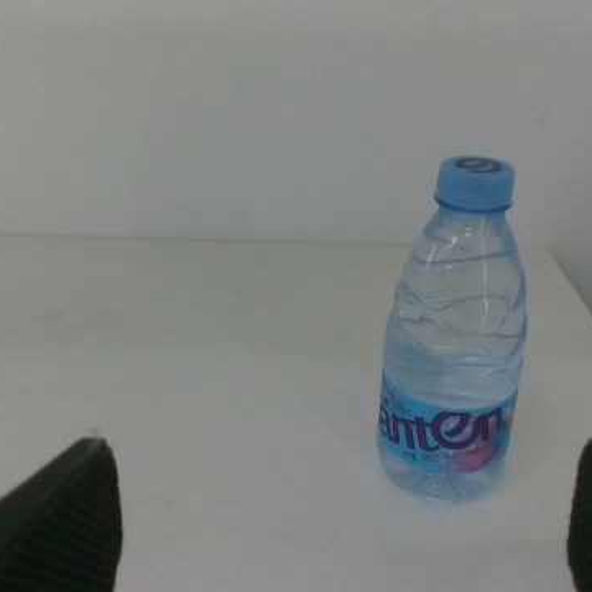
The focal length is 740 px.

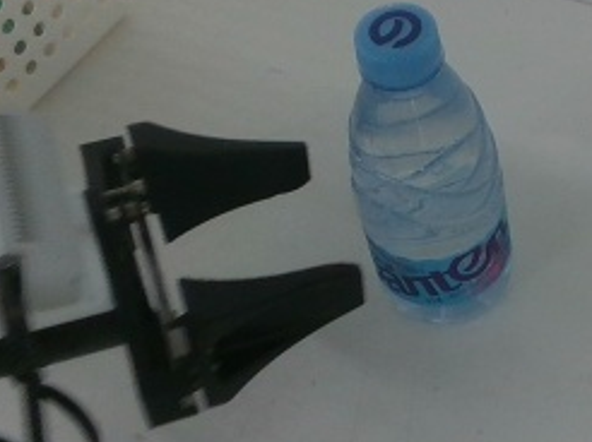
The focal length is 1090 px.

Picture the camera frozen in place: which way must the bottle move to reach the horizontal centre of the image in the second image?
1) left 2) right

1

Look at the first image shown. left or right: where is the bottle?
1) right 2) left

1

